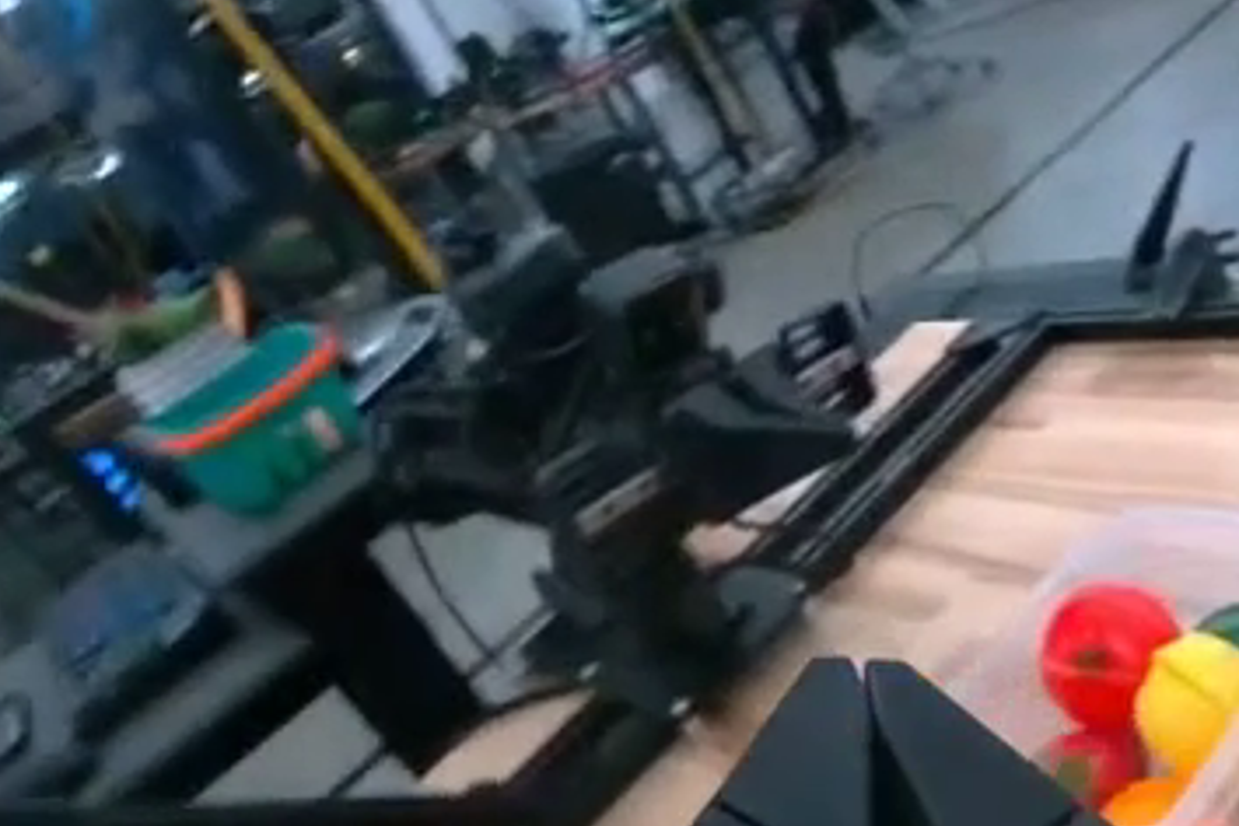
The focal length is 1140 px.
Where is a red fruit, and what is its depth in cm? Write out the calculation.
Position in the image: (1114, 624)
Endpoints: (1069, 715), (1132, 590)
Size in pixels = sqrt((1132 - 1069)^2 + (715 - 590)^2) = 140 px
Physical size ≈ 5.7 cm
Depth = focal length * physical size / size in pixels = 1140 * 5.7 / 140 = 46.4 cm
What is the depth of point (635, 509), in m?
0.499
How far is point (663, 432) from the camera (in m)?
0.490
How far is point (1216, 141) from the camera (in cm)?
326.5
